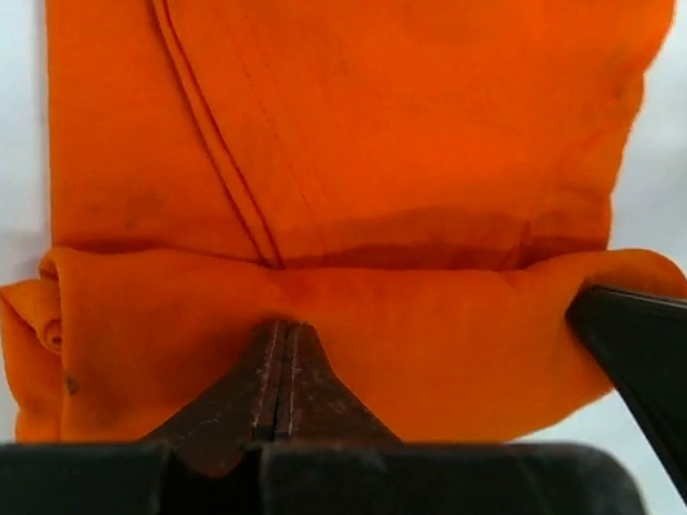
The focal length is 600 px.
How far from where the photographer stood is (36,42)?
0.441 feet

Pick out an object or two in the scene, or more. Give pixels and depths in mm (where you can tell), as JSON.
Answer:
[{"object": "thick roll", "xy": [323, 334]}, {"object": "flat shirt", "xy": [354, 89], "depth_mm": 172}]

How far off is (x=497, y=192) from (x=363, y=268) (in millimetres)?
53

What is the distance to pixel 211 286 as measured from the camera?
0.15m

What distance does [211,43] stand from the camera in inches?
5.86

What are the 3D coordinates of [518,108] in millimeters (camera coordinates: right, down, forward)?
(57, -48, 199)

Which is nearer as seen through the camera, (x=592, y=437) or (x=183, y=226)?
(x=183, y=226)

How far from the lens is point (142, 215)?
15.8 centimetres

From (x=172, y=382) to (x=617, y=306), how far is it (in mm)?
135

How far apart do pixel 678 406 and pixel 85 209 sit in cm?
17.2

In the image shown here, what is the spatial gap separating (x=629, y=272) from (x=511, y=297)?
4.8 cm

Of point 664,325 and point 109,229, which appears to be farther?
point 664,325

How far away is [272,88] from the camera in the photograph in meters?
0.16

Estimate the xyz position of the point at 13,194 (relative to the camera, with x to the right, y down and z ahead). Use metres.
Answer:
(-0.082, -0.016, 0.145)

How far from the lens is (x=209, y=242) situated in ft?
0.56

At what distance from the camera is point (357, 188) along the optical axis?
0.18 metres

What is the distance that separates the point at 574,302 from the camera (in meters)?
0.20

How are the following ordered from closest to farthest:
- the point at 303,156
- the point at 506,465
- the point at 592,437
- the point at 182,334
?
the point at 506,465 → the point at 182,334 → the point at 303,156 → the point at 592,437
